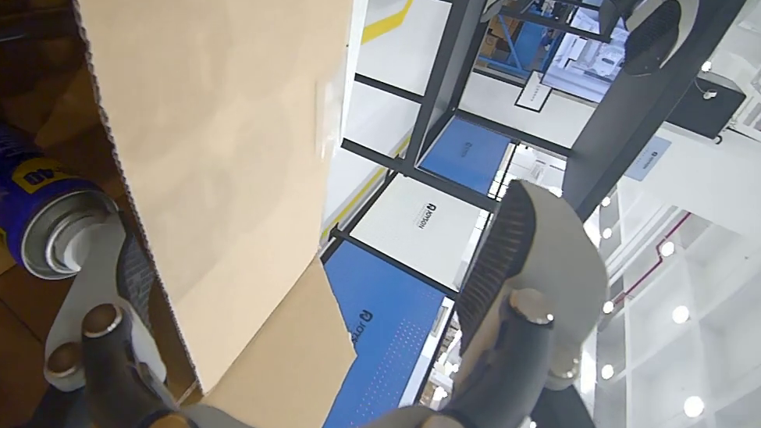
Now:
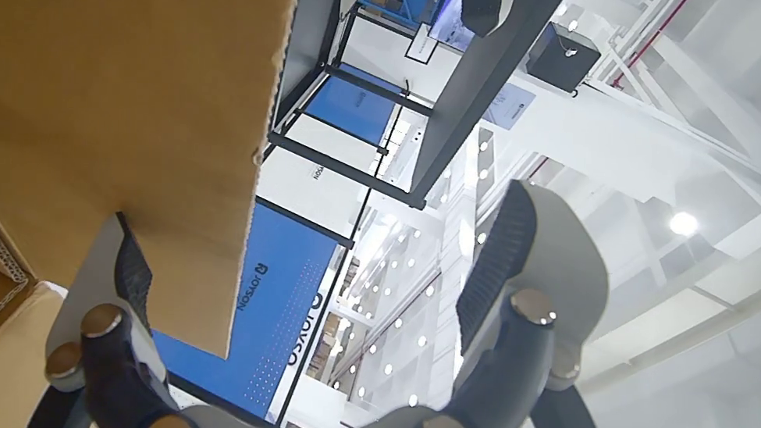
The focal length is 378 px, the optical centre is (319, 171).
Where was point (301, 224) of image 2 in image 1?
[406, 273]
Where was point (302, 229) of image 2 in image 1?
[407, 278]
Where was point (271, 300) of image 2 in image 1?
[376, 349]
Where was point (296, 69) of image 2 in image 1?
[433, 113]
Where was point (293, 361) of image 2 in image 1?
hidden
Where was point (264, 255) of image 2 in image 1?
[369, 301]
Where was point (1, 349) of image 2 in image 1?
[308, 289]
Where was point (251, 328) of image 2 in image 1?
[356, 376]
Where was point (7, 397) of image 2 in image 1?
[305, 331]
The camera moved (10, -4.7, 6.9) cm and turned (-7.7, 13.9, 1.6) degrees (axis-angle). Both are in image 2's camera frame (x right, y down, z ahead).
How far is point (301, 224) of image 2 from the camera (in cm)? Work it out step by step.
In image 1: (406, 273)
Lens distortion: small
Corrected for the turn = (406, 273) rotated by (7.7, -13.9, -1.6) degrees = (314, 217)
Disparity in x = 314 − 301 = 13 px
Pixels from centre = 314 − 319 = -5 px
Depth = (focal length × move right − pixels from centre × move ahead) / disparity = (378 × 10 − (-5) × 6.9) / 13 = (3780 − (-34.5)) / 13 = 3814.5 / 13 = 293.4 cm
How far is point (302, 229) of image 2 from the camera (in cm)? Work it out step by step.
In image 1: (407, 278)
Lens distortion: small
Corrected for the turn = (407, 278) rotated by (7.7, -13.9, -1.6) degrees = (315, 221)
Disparity in x = 315 − 302 = 13 px
Pixels from centre = 315 − 319 = -4 px
Depth = (focal length × move right − pixels from centre × move ahead) / disparity = (378 × 10 − (-4) × 6.9) / 13 = (3780 − (-27.6)) / 13 = 3807.6 / 13 = 292.9 cm
